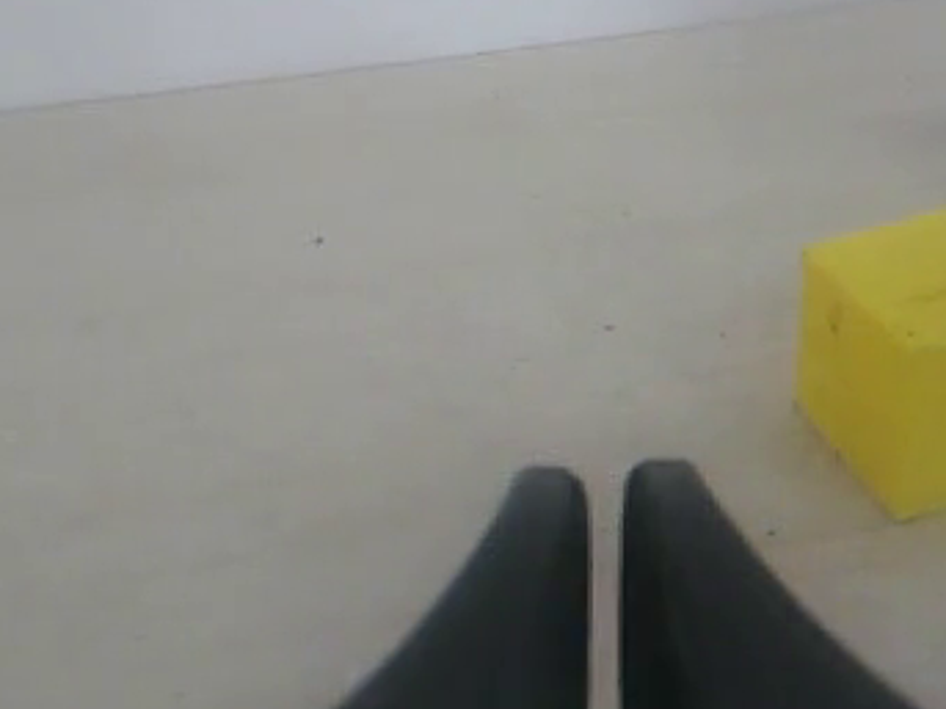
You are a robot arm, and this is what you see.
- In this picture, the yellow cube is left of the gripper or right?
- Right, that's it.
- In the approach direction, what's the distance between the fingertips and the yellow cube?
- 0.23 m ahead.
